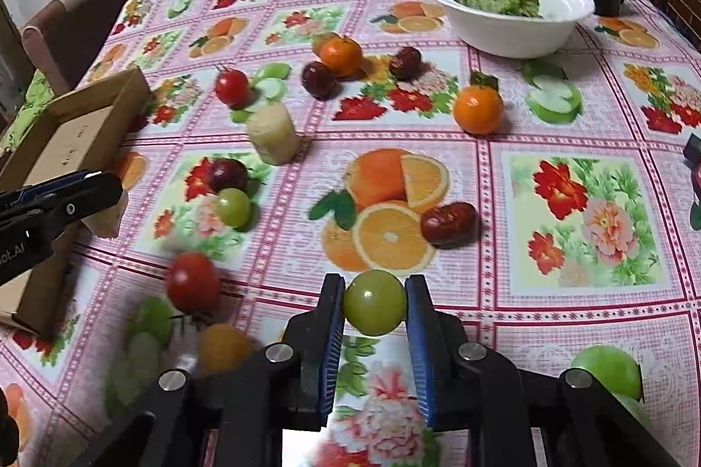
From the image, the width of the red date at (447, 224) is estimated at 2.0 cm.
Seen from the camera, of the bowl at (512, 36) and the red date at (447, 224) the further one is the bowl.
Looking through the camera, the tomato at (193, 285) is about 16.1 cm away.
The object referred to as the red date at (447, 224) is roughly 3.0 cm long.
